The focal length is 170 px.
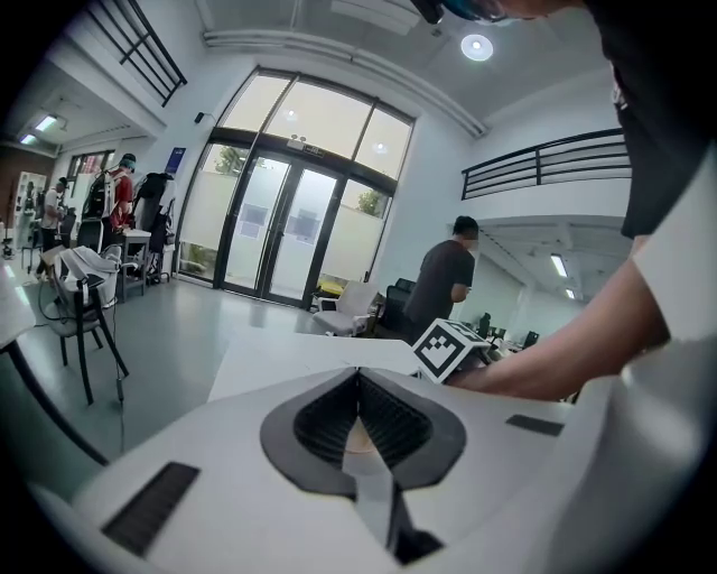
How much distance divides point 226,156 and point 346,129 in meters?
2.152

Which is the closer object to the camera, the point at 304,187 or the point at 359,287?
the point at 359,287

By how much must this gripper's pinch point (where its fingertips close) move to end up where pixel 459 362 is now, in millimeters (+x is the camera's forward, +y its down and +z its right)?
(58, 36, 111)

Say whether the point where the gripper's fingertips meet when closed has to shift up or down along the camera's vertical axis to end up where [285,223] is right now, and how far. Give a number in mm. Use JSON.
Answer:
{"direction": "up", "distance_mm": 1051}

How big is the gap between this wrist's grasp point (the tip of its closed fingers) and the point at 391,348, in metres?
0.616

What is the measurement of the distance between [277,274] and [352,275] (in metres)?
1.302

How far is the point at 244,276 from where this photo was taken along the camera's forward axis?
2517 millimetres

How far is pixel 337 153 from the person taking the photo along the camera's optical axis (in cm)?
249.3

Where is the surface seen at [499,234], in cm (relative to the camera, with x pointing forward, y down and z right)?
(296.5, -110.2, 310.0)

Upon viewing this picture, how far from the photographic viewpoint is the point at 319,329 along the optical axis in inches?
95.12

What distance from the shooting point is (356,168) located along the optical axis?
2590 millimetres

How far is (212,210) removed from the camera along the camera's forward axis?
2141mm

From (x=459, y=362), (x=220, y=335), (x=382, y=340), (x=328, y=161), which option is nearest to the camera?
(x=459, y=362)

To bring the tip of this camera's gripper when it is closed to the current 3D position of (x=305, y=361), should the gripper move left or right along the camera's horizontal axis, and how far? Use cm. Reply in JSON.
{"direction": "left", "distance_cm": 14.9}

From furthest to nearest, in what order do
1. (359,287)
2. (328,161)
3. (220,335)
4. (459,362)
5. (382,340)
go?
(328,161) → (359,287) → (220,335) → (382,340) → (459,362)

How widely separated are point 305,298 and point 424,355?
9.254 ft

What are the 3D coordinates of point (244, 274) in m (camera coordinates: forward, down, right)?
(2.512, -0.188, -1.858)

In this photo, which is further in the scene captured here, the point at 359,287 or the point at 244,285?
the point at 244,285

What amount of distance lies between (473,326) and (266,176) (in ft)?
18.477

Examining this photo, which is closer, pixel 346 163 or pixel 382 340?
pixel 382 340

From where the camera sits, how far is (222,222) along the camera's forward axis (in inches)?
88.21

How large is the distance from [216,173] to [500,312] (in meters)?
7.502

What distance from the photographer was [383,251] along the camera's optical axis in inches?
110.81

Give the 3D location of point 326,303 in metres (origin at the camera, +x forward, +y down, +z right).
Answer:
(2.104, 0.226, -0.380)

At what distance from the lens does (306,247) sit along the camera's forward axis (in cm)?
271.5

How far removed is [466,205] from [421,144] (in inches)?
58.16

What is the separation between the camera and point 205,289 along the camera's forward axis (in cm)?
220.8
